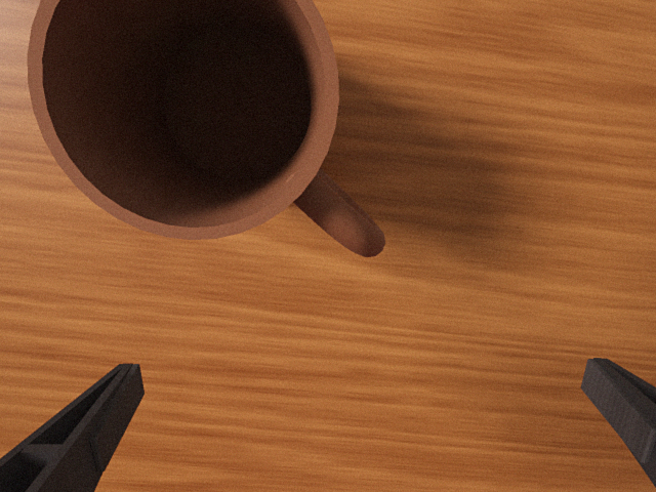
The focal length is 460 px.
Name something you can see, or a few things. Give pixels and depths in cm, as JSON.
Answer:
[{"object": "mug", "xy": [194, 113], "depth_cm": 19.2}]

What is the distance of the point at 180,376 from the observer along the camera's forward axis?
0.227 metres

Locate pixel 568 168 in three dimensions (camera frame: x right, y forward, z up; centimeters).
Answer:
(11.1, 21.3, 3.6)

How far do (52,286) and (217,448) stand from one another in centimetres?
11.3

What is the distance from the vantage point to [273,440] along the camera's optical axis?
240 mm

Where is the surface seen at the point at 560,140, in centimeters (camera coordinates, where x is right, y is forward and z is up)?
(10.5, 21.0, 4.8)

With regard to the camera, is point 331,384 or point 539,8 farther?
point 331,384

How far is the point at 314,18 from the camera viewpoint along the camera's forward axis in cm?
9.9

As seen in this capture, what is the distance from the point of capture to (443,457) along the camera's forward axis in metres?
0.250

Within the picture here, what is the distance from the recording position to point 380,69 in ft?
0.644

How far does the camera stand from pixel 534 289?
22.8cm

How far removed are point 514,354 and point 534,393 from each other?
0.088ft

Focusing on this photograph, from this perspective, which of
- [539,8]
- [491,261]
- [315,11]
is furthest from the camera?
[491,261]

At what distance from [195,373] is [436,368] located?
0.120 m

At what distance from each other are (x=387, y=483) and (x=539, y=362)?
0.104m

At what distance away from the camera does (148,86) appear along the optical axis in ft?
0.550

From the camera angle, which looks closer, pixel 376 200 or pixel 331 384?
pixel 376 200

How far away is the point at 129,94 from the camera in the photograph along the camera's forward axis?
150 millimetres
